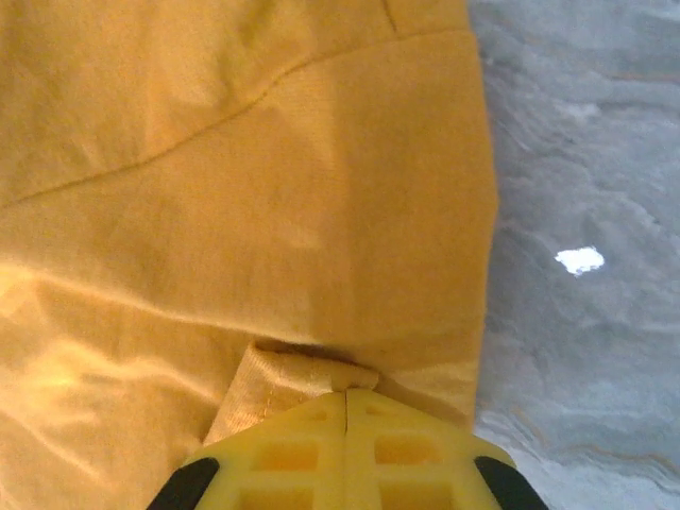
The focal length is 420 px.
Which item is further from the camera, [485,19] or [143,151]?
[143,151]

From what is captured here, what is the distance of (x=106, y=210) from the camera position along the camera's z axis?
90 mm

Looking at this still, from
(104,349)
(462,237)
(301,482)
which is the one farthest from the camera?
(104,349)

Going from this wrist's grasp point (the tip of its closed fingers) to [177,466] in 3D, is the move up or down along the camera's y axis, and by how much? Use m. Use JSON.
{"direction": "down", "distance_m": 0.024}

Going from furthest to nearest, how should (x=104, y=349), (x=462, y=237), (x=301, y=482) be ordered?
(x=104, y=349)
(x=462, y=237)
(x=301, y=482)

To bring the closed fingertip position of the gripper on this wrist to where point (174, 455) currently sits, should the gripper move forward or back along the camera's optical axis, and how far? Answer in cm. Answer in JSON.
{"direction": "forward", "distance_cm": 2.1}

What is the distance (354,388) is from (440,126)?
0.186ft

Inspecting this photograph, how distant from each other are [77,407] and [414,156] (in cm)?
11.4

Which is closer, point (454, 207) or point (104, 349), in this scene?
point (454, 207)

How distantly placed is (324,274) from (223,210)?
0.03m

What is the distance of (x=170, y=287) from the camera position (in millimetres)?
89

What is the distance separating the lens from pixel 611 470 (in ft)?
0.31

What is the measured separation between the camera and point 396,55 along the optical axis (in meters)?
0.07

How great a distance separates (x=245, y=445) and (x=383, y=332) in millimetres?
34

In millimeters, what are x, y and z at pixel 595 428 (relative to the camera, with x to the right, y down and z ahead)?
(56, 38, 91)

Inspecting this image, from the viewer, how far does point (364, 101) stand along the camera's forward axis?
74 millimetres

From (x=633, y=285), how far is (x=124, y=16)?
0.360 feet

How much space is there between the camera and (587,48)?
0.07m

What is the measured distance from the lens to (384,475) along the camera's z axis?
0.194 feet

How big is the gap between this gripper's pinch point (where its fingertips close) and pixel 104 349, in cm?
6.2

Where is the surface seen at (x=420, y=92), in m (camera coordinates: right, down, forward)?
(0.014, -0.029, 0.073)

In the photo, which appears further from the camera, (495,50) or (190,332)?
(190,332)

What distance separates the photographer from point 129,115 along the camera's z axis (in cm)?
8.5

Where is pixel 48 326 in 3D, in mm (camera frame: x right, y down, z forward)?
(-73, 18, 103)

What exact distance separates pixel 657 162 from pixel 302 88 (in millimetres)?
63

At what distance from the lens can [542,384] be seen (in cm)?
8.9

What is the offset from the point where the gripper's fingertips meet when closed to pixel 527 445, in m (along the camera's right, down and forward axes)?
(0.042, 0.009, 0.003)
